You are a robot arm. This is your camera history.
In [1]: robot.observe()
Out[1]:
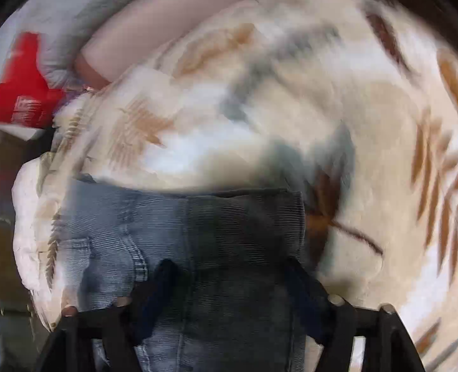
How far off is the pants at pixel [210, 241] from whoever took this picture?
~12.2 centimetres
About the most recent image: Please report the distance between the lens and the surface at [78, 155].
~32.2 centimetres
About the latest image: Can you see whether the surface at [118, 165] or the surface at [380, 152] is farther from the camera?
The surface at [118, 165]
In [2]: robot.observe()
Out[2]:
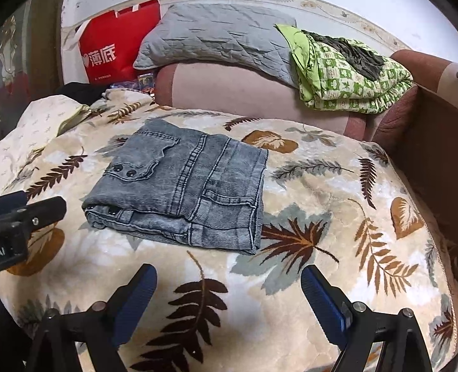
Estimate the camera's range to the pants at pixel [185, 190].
~22.3 centimetres
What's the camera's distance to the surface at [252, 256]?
~21.0 centimetres
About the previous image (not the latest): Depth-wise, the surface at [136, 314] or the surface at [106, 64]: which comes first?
The surface at [136, 314]
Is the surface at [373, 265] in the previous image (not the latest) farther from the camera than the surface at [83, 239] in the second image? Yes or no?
No
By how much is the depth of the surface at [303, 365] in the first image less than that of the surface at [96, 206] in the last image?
11.6 centimetres
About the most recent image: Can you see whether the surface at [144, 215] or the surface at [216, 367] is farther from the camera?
The surface at [144, 215]
